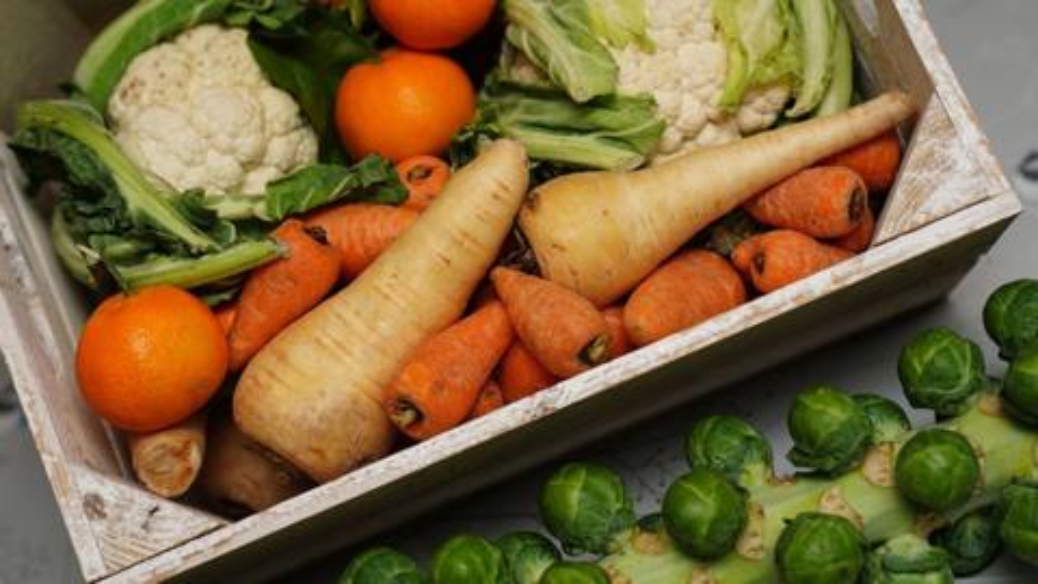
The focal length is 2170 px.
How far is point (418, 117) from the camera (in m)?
1.140
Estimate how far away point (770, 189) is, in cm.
110.9
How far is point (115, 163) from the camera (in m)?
1.107
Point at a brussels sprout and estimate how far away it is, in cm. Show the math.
Position in the image: (587, 507)
Opposite edges: (550, 479), (617, 533)
Size in the image = sqrt((617 - 550)^2 + (533 - 479)^2) = 86 px
Actual size: about 4.1 cm
Depth = focal length * actual size / size in the image = 2170 * 4.1 / 86 = 103.5 cm
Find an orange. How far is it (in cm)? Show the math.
Position in the image: (150, 357)
Opposite edges: (83, 394), (219, 323)
Size in the image = sqrt((219 - 83)^2 + (394 - 323)^2) = 153 px
Actual size: about 7.5 cm
Depth = focal length * actual size / size in the image = 2170 * 7.5 / 153 = 106.4 cm
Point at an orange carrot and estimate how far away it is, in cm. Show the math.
Position in the image: (282, 288)
Opposite edges: (230, 366), (323, 232)
Size in the image = sqrt((323 - 230)^2 + (366 - 232)^2) = 163 px
Actual size: about 8.3 cm
Depth = focal length * actual size / size in the image = 2170 * 8.3 / 163 = 110.5 cm
